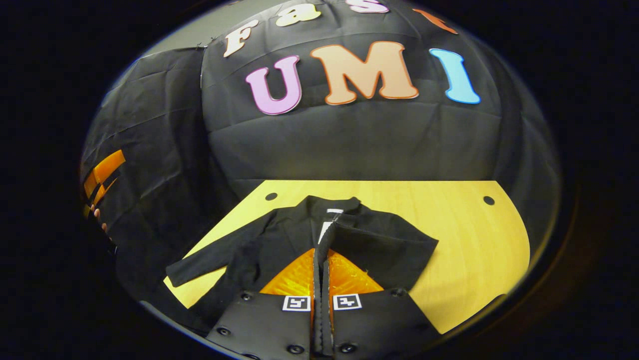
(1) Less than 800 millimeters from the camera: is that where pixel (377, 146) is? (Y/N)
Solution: Y.
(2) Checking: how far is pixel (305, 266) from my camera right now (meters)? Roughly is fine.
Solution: Roughly 0.11 meters.
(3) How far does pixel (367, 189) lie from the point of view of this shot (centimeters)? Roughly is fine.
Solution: Roughly 55 centimeters.
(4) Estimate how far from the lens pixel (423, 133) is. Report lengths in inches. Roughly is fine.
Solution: Roughly 19 inches.
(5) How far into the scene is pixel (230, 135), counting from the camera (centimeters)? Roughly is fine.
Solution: Roughly 76 centimeters.
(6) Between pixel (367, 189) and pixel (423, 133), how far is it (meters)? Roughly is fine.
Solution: Roughly 0.34 meters.
